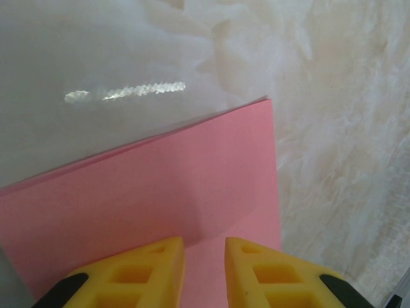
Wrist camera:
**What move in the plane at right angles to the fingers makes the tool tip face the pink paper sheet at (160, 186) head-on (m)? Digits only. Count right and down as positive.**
[-0.013, -0.029]

